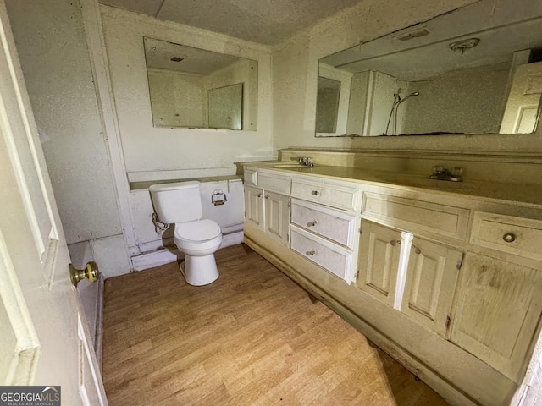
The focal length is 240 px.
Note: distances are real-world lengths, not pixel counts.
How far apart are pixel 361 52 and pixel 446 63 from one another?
1.97ft

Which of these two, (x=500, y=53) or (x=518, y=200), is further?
(x=500, y=53)

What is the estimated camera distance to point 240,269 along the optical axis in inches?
84.6

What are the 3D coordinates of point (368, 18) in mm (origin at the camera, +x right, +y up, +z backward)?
(666, 1260, -1657)

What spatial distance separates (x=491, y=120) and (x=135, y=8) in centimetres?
244

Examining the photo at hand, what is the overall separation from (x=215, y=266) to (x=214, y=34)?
6.77ft

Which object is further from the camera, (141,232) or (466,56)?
(141,232)

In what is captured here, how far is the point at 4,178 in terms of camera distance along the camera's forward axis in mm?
312

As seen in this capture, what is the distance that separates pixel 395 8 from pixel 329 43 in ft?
1.76

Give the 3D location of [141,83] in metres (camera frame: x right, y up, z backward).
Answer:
(-1.06, 0.98, -2.00)

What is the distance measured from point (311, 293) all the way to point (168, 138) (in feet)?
5.89

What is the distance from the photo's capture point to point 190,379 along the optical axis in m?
1.19

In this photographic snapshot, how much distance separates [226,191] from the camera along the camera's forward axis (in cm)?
237

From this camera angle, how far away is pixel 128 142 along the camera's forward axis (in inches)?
79.4

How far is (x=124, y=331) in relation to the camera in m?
1.46

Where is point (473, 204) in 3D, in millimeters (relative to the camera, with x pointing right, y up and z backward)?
(751, -5, -902)

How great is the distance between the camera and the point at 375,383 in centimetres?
118

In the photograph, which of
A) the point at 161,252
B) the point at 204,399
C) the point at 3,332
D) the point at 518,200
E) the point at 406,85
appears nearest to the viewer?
the point at 3,332

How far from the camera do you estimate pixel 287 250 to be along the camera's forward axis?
2.12 metres

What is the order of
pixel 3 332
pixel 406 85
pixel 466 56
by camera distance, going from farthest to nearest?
pixel 406 85 > pixel 466 56 > pixel 3 332

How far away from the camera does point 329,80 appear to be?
2023 millimetres

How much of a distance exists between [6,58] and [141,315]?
1568 mm

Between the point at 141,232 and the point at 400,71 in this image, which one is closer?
the point at 400,71
